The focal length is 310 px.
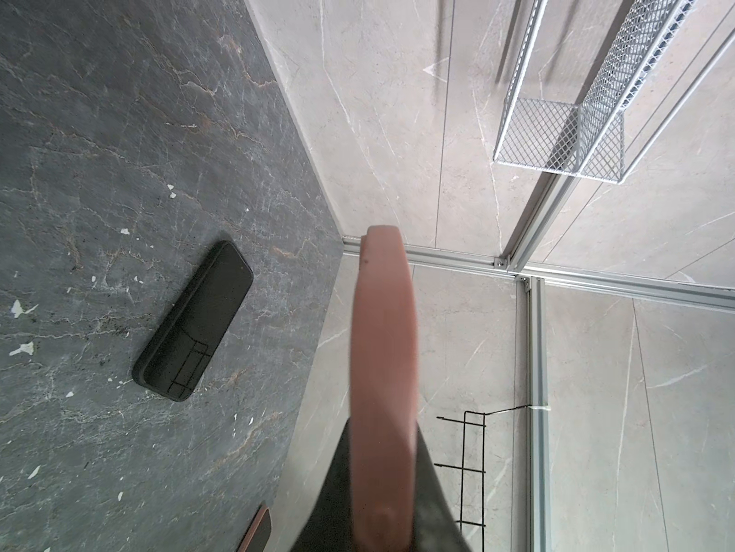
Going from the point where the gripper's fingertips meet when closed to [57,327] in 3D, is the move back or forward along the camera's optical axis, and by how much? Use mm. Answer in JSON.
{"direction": "forward", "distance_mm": 121}

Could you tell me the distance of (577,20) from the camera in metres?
0.296

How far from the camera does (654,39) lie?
254 mm

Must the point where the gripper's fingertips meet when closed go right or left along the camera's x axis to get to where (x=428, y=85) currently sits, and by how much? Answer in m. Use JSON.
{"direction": "right", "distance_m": 0.078}

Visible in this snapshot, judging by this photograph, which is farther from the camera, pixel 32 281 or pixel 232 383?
pixel 232 383

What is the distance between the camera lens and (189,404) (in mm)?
346

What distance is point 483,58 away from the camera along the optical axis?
35.0 centimetres

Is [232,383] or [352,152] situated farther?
[352,152]

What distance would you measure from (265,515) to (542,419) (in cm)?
52.7

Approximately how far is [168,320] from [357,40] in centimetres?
35.9

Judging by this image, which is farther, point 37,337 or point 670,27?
point 670,27

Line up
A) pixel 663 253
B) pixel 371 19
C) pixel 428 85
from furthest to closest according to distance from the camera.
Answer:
pixel 663 253 > pixel 428 85 > pixel 371 19

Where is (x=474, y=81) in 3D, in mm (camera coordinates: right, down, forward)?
(137, -232, 376)

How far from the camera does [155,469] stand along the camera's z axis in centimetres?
31.8

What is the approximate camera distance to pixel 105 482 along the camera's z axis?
0.269 m

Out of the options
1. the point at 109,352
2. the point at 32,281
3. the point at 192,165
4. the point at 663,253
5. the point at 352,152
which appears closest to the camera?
the point at 32,281

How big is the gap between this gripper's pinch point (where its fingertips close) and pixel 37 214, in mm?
242

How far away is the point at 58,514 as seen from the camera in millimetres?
239

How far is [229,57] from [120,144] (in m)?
0.155

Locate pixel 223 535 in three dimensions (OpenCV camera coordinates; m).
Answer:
(-0.195, 0.332, 0.450)

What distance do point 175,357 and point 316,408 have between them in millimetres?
446

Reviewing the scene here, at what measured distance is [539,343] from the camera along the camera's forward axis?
0.653m

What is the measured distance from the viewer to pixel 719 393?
585 mm

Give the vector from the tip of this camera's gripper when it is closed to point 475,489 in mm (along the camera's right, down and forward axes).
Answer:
(202, 329, 495)

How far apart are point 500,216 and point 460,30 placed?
341 millimetres

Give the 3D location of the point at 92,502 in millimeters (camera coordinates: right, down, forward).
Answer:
(-215, 165, 262)

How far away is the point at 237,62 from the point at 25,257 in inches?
10.06
